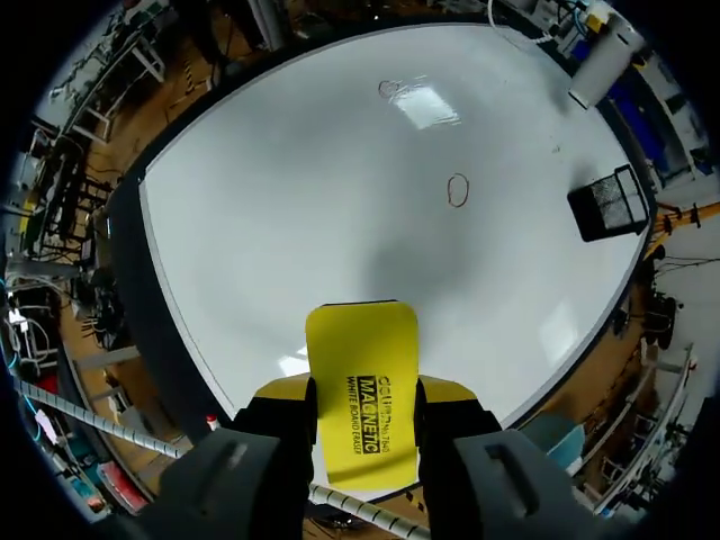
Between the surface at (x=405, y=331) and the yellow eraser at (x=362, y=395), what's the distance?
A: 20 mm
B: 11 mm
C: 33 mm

C

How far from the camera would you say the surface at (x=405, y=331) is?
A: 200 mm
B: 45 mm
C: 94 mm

C

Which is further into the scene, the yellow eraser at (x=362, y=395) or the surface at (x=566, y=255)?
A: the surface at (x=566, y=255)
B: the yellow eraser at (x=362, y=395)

A

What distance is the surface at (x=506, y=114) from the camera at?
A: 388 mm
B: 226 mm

B

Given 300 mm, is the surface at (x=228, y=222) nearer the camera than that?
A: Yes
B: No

A

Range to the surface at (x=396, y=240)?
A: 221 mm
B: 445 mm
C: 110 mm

A

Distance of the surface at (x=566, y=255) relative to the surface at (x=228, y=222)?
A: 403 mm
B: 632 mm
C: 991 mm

A

